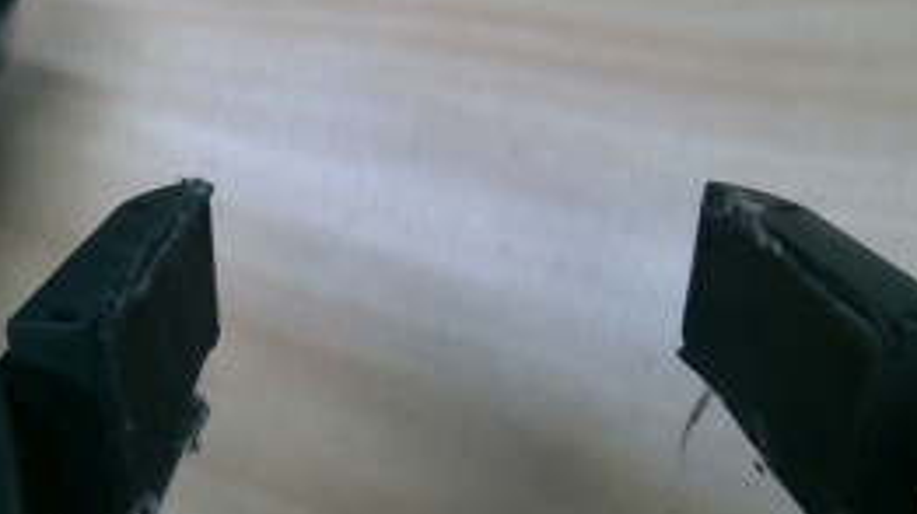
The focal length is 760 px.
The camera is 5 inches above the work surface.
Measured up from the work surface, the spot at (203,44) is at 0 inches.
